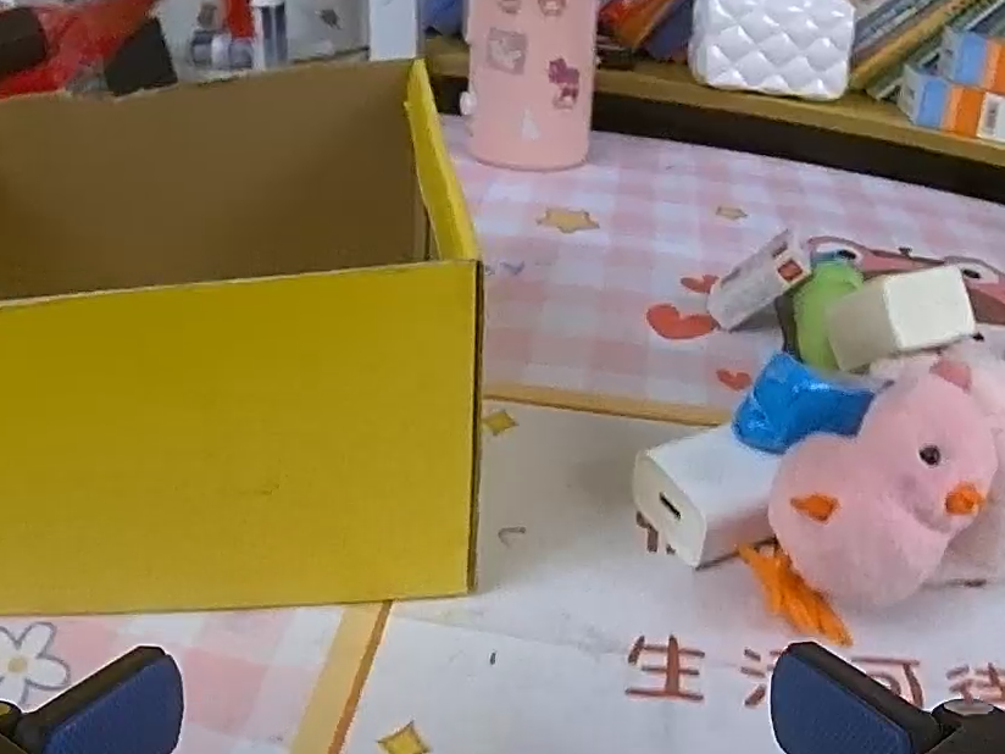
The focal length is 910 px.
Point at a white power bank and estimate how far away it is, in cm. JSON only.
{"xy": [701, 495], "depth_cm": 29.3}
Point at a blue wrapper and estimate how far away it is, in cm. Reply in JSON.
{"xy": [793, 404], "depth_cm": 29.4}
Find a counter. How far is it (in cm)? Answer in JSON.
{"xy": [572, 203], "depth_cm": 54.9}
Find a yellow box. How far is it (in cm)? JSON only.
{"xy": [110, 434], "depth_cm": 23.5}
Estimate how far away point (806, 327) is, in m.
0.398
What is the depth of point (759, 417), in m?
0.306
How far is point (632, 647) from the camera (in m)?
0.275
